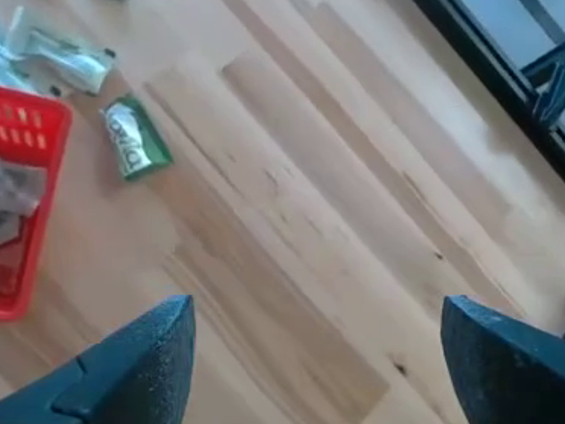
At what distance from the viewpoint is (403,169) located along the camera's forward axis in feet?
1.238

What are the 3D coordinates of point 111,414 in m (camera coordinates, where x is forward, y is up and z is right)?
(0.064, -0.027, -0.023)

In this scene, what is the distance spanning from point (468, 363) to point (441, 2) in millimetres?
380

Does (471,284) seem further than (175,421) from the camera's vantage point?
Yes

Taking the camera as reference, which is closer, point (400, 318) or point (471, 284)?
point (400, 318)

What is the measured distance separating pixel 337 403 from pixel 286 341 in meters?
0.054

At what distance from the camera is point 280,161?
34.7 centimetres

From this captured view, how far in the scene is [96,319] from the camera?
0.287 metres

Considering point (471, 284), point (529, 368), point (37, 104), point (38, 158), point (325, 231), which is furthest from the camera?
point (471, 284)

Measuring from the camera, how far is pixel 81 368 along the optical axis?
71 millimetres

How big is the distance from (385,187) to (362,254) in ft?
0.180

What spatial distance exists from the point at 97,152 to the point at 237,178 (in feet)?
0.296

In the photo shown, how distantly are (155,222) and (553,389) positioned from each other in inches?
10.59

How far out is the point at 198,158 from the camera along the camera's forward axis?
1.079ft

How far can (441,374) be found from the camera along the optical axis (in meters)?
0.349

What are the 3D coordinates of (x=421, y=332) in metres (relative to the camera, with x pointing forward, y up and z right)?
(0.352, -0.086, 0.099)

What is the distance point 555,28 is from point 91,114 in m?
1.823

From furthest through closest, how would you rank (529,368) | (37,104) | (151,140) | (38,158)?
1. (151,140)
2. (38,158)
3. (37,104)
4. (529,368)

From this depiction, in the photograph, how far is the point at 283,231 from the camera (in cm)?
33.6

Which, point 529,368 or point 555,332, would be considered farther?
point 555,332

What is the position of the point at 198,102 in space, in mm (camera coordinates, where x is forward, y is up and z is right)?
(337, 74, -57)

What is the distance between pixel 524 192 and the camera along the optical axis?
1.343 feet

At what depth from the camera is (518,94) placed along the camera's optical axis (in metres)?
0.407
